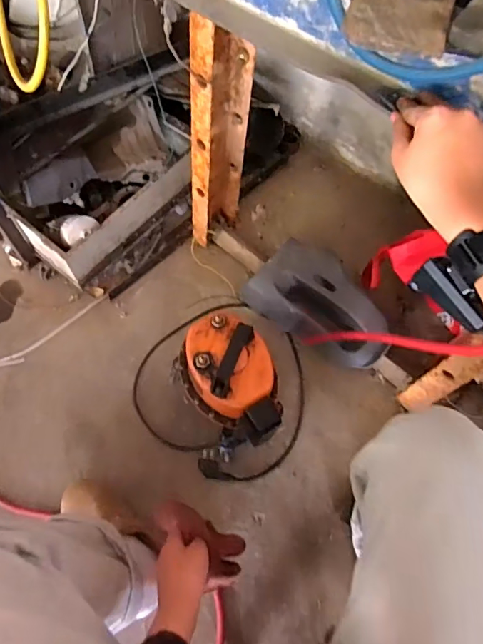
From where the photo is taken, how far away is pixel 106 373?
0.964 meters

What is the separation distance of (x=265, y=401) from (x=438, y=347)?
0.327m

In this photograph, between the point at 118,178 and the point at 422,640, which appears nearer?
the point at 422,640

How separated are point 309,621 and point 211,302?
584 millimetres

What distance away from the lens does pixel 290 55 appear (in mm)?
495

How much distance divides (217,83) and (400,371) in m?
0.643

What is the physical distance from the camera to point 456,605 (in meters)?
0.427

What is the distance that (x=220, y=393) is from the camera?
0.732 meters

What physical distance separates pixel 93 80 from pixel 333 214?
62.6 centimetres

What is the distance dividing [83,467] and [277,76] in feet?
3.245

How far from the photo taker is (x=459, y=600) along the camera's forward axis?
0.428 metres

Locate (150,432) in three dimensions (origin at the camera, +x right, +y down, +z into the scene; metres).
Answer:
(-0.177, 0.209, 0.933)

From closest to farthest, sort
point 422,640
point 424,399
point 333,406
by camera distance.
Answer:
point 422,640 < point 424,399 < point 333,406

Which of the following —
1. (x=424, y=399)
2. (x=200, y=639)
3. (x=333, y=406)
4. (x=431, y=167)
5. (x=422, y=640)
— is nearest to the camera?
(x=431, y=167)

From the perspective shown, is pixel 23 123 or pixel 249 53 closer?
pixel 249 53

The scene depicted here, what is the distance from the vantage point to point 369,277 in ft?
3.315

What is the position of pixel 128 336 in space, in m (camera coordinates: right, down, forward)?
(-0.238, 0.027, 0.988)

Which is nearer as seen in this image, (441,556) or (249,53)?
(441,556)

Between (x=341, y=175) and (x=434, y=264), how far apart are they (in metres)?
0.855

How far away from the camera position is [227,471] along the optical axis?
0.881 m

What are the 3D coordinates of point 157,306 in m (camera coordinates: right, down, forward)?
(-0.182, -0.037, 1.008)

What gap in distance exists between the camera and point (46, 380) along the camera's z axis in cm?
95.4

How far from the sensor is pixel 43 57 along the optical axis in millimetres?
538
